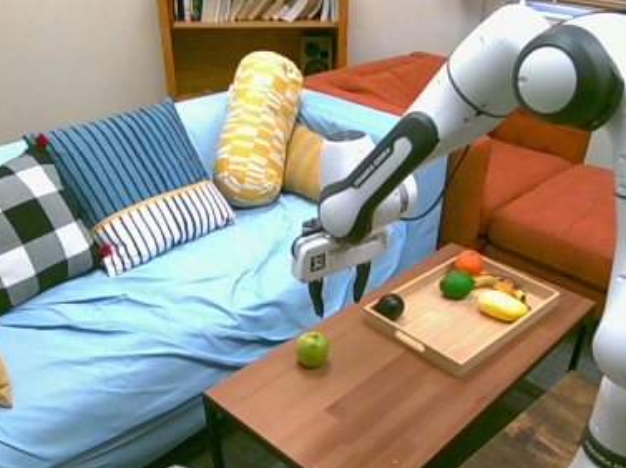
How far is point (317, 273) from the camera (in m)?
1.188
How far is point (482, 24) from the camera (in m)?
0.811
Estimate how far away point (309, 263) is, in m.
1.164
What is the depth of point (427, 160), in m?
0.911
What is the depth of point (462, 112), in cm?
86.0
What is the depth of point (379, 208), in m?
1.015
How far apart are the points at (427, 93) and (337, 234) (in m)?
0.247
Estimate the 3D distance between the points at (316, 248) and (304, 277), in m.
0.059
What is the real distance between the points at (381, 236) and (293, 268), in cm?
18.2
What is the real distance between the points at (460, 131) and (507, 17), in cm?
14.9
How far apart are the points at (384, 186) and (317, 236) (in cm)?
24.9
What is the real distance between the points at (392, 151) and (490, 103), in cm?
14.4
